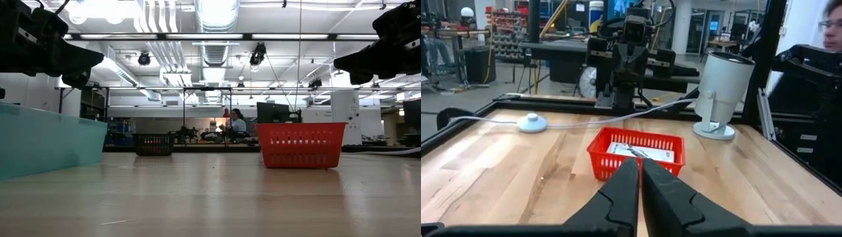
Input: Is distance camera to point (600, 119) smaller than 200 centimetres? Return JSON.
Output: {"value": true}
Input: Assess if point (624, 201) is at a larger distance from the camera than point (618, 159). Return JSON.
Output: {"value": false}
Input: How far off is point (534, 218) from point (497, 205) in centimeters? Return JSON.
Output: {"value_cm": 6.6}
